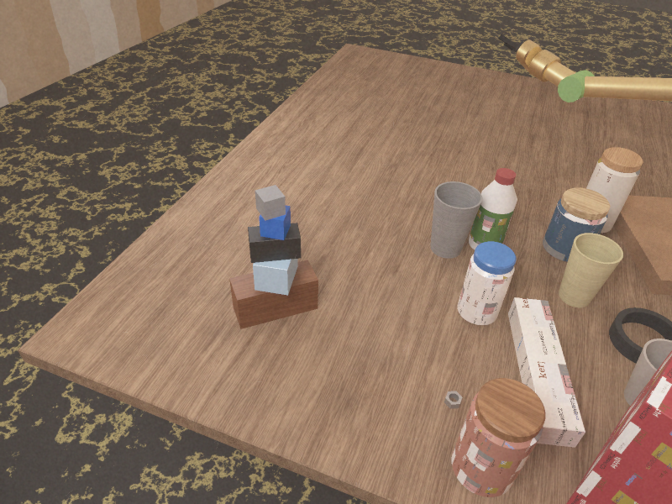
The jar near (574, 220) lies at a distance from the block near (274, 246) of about 48.7 cm.
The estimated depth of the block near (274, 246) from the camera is 68.8 cm.
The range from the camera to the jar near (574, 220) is 83.7 cm.
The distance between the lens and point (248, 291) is 72.9 cm.
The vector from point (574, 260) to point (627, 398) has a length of 19.9 cm.
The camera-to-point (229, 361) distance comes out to 71.2 cm.
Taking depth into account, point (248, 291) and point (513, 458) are 39.2 cm apart.
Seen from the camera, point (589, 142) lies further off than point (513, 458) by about 68.8 cm.
